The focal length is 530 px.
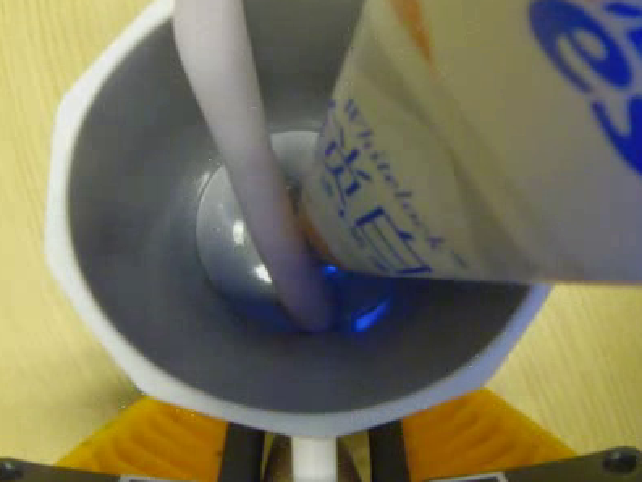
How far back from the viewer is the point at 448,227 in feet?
0.192

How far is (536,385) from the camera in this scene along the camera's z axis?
192 mm

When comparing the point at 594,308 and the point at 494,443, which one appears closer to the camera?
the point at 494,443

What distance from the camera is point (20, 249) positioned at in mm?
174

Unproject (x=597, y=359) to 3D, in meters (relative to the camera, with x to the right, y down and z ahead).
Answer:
(0.115, 0.064, 0.193)

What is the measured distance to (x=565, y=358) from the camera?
192 millimetres

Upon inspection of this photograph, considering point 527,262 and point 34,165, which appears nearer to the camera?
point 527,262

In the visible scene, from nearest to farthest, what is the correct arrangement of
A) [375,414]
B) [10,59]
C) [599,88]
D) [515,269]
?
[599,88], [515,269], [375,414], [10,59]

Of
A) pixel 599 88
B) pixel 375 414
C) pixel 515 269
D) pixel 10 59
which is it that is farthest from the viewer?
pixel 10 59

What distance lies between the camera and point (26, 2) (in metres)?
0.170

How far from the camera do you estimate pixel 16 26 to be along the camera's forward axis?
0.170 m

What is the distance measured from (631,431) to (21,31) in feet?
1.117

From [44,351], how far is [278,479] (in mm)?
125

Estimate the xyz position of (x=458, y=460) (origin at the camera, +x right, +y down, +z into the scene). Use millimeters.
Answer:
(25, 48, 87)

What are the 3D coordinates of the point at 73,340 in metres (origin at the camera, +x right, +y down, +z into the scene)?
(-0.091, 0.047, 0.177)

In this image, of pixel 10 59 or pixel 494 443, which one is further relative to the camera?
pixel 10 59

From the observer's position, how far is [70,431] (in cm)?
17.8

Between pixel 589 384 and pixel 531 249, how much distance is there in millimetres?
186

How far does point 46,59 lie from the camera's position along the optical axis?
6.78 inches

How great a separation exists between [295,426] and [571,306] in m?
0.154

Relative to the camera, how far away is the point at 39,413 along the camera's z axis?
6.93 inches

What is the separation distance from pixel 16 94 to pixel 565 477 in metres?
0.218
